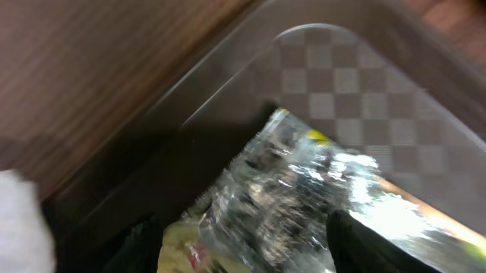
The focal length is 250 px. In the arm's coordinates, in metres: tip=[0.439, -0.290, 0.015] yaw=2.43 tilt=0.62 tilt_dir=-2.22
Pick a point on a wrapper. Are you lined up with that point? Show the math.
Wrapper: at (288, 189)
Spot straight below the gripper: (243, 219)
Error right in the image ≈ 0.019 m
Error up in the image ≈ 0.014 m
Image right, in the arm's axes = (cos(yaw), sin(yaw)) = (cos(2.43), sin(2.43)) = (-0.757, 0.653)
Image up, in the arm's axes = (-sin(yaw), cos(yaw)) = (-0.653, -0.757)
Move = error right × image right + error up × image up = 0.019 × (-0.757, 0.653) + 0.014 × (-0.653, -0.757) = (-0.024, 0.002) m
Goal = tip + move = (0.439, -0.290) + (-0.024, 0.002) = (0.415, -0.288) m
Length of the move = √((-0.024)² + 0.002²) = 0.024 m
Lined up (within 0.02 m)? 0.024 ≥ 0.02, so no
